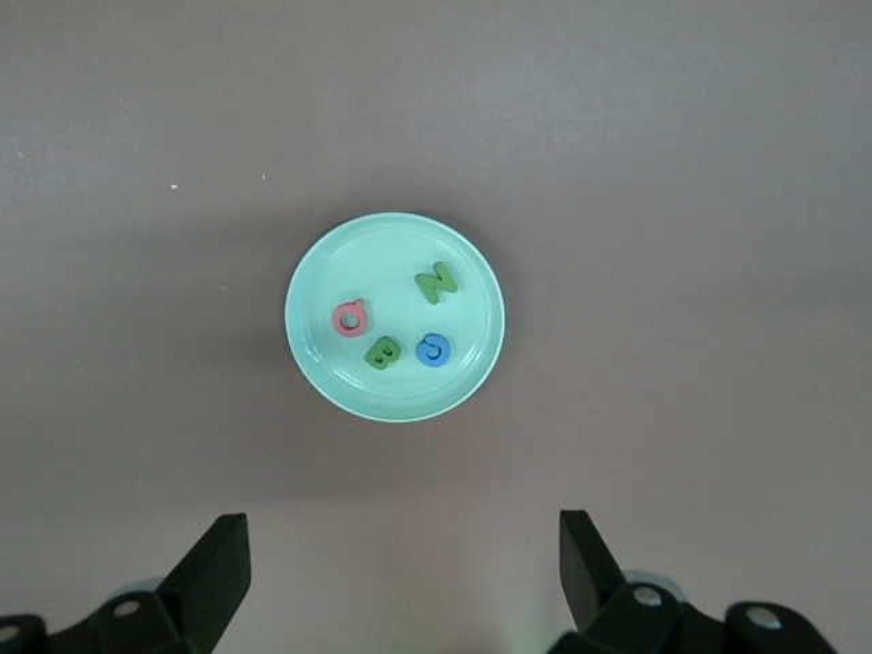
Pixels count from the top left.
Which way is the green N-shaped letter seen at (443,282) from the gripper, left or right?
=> It's right for the green N-shaped letter seen at (443,282).
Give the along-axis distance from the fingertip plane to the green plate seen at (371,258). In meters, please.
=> About 0.329 m.
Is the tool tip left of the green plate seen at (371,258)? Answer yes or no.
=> no
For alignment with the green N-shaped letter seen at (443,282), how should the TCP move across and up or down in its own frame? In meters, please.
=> The in-plane displacement from the gripper axis to the green N-shaped letter seen at (443,282) amounts to 0.018 m to the right and 0.065 m up.
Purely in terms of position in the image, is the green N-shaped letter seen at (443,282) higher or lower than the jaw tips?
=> In the image, the green N-shaped letter seen at (443,282) appears higher than the jaw tips.
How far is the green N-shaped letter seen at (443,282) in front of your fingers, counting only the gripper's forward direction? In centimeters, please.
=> 32.6 cm from the fingertips.
